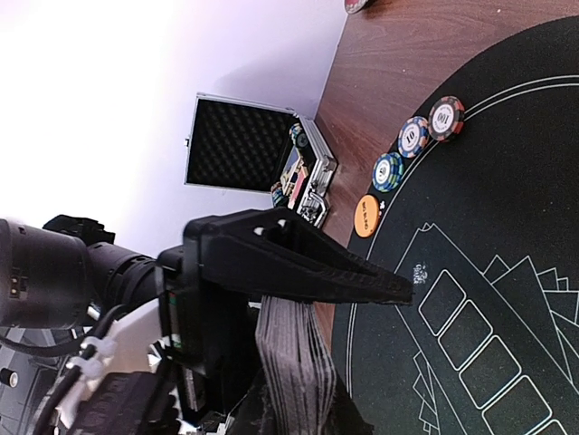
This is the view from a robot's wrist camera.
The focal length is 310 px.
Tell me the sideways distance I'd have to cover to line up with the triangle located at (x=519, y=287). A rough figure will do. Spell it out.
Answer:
right by fourteen centimetres
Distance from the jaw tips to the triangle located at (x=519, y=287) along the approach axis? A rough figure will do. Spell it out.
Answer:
six centimetres
